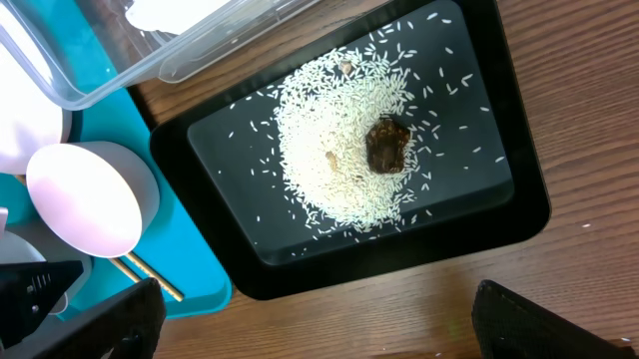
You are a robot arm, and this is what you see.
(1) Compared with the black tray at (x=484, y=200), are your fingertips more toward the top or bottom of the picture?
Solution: bottom
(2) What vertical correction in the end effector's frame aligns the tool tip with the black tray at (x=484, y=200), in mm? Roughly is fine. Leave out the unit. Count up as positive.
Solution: -57
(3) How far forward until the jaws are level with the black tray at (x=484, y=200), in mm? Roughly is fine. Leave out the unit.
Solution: 164
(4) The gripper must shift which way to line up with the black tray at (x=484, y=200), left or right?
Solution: right
